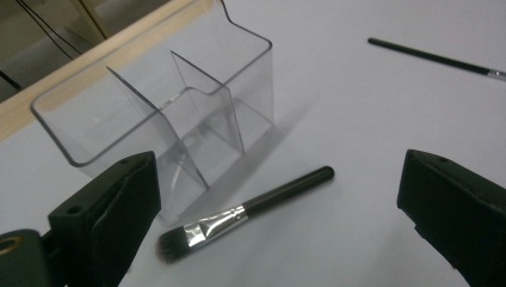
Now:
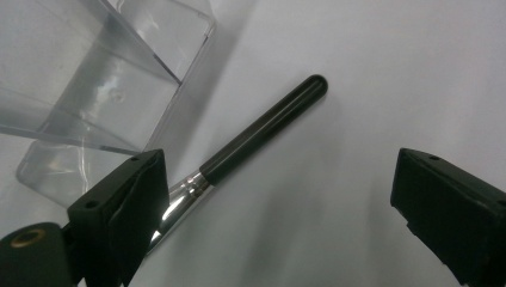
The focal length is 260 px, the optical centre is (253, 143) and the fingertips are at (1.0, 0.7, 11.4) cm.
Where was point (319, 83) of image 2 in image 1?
[329, 171]
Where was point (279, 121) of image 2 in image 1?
[299, 187]
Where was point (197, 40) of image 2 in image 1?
[260, 133]
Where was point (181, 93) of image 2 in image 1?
[242, 159]
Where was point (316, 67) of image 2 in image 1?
[330, 163]
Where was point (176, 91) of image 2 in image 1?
[239, 157]
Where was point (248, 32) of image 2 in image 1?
[292, 135]
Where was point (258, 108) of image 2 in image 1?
[288, 178]
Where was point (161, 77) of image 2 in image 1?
[234, 147]
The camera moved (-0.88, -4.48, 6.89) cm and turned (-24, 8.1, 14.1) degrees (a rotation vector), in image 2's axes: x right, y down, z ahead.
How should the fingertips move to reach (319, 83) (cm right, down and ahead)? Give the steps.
In image 1: (329, 171)
Lens distortion: small
Without the rotation = (329, 171) rotated by (24, -8.1, -14.1) degrees = (284, 45)
Disparity in y = 45 − 83 = -38 px
Pixels from centre = 45 − 143 = -98 px
Depth = (focal length × move down − pixels from centre × move ahead) ÷ disparity = (260 × (-4.48) − (-98) × 6.89) ÷ (-38) = (-1164.8 − (-675.22)) ÷ (-38) = -489.58 ÷ (-38) = 12.9 cm
Right of the camera = (x − centre x) × depth ÷ focal length = (319 − 253) × 12.9 ÷ 260 = 3.3 cm
Down from the camera = (y − centre y) × depth ÷ focal length = (83 − 143) × 12.9 ÷ 260 = -3.0 cm
Offset = (right, down, depth) − fingertips = (3.3, -3.0, 12.9) − (1.0, 0.7, 11.4) = (2.3, -3.7, 1.5) cm
Between the fingers? no
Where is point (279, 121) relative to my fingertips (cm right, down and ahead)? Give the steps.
In image 1: (299, 187)
Lens distortion: small
Without the rotation = (299, 187) rotated by (24, -8.1, -14.1) degrees = (258, 69)
Disparity in y = 69 − 121 = -52 px
Pixels from centre = 69 − 143 = -74 px
Depth = (focal length × move down − pixels from centre × move ahead) ÷ disparity = (260 × (-4.48) − (-74) × 6.89) ÷ (-52) = (-1164.8 − (-509.86)) ÷ (-52) = -654.94 ÷ (-52) = 12.6 cm
Right of the camera = (x − centre x) × depth ÷ focal length = (279 − 253) × 12.6 ÷ 260 = 1.3 cm
Down from the camera = (y − centre y) × depth ÷ focal length = (121 − 143) × 12.6 ÷ 260 = -1.1 cm
Offset = (right, down, depth) − fingertips = (1.3, -1.1, 12.6) − (1.0, 0.7, 11.4) = (0.3, -1.8, 1.2) cm
Between the fingers? no
